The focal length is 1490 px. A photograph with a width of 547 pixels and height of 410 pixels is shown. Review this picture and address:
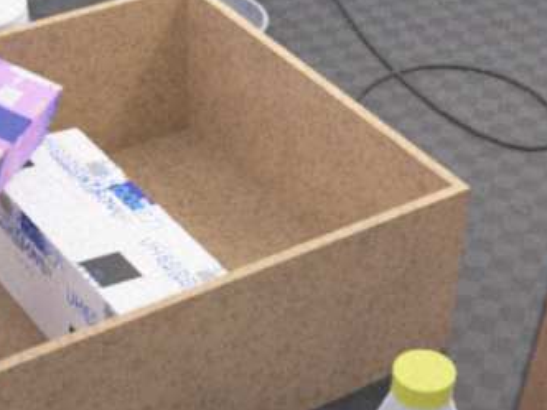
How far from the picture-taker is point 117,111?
1059 mm

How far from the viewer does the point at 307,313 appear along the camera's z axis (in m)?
0.819

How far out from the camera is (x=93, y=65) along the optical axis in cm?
102.6

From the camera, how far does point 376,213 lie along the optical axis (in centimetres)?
92.5

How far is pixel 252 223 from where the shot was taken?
1.011 metres

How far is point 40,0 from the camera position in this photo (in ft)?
4.160
